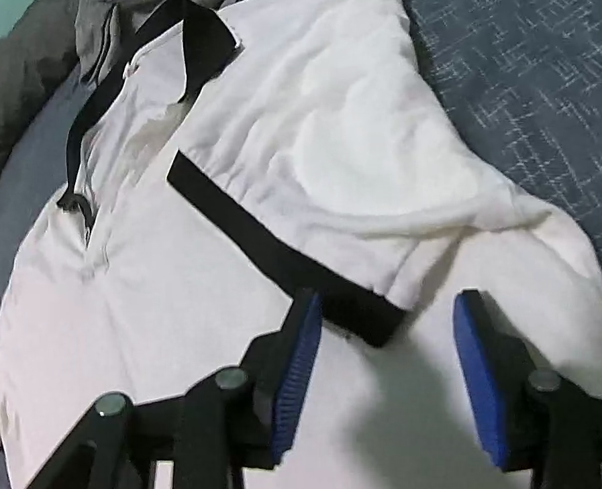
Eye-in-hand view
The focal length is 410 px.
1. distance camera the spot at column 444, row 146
About 13.2 cm.
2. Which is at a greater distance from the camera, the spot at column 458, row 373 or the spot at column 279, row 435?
The spot at column 458, row 373.
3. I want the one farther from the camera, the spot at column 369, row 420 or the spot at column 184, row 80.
The spot at column 184, row 80.
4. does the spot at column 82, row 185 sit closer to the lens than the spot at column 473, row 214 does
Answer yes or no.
No.
